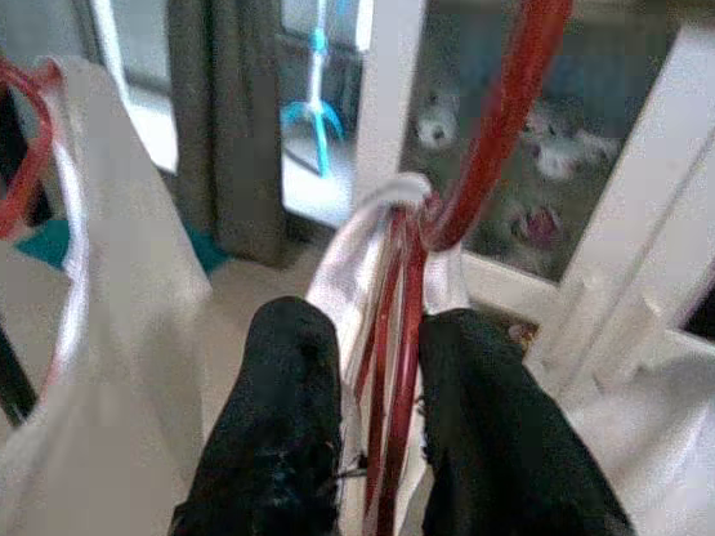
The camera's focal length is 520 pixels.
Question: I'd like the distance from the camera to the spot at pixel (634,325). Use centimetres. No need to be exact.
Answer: Around 66 centimetres.

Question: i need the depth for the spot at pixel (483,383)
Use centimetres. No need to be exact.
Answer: 7 centimetres from the camera.

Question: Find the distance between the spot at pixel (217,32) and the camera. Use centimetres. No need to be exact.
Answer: 104 centimetres from the camera.

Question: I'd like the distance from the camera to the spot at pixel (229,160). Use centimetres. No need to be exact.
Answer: Approximately 123 centimetres.

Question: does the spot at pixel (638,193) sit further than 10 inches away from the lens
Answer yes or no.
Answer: Yes

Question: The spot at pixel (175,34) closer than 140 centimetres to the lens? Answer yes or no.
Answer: Yes

